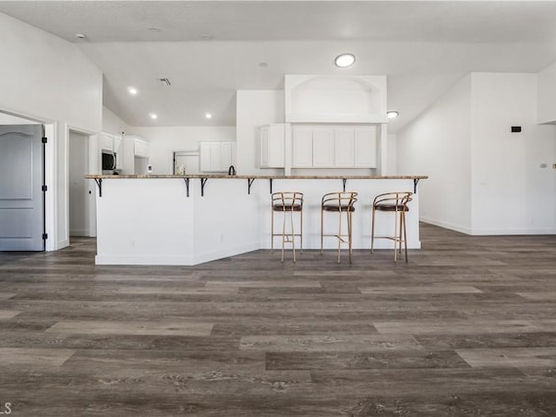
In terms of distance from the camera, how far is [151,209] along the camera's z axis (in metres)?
3.97

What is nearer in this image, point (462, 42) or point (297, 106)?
point (462, 42)

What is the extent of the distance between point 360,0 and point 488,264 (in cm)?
367

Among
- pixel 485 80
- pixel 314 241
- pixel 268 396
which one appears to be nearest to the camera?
pixel 268 396

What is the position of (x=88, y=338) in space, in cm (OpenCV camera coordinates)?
(-121, 83, 203)

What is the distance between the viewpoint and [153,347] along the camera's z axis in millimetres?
1938

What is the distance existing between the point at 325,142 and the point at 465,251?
3.21 m

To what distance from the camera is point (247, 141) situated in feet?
22.8

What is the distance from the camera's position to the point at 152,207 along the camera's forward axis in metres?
3.96

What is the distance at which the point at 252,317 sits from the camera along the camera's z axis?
7.87 ft

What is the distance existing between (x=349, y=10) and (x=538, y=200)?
216 inches

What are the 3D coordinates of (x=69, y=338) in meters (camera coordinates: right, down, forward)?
(-1.33, 0.83, 2.03)

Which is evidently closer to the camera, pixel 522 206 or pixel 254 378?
pixel 254 378

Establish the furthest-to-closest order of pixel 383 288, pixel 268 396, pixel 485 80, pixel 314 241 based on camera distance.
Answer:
pixel 485 80 > pixel 314 241 > pixel 383 288 > pixel 268 396

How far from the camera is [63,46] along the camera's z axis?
4.98 metres

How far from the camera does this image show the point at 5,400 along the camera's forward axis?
1435 mm

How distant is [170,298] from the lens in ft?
9.21

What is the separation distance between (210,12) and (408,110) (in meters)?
5.69

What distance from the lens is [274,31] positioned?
16.1 feet

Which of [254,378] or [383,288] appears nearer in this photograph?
[254,378]

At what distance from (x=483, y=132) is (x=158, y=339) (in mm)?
7002

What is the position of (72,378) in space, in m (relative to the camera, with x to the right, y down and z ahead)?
(-1.03, 0.86, 1.60)

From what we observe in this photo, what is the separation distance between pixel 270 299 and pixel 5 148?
4.82 meters
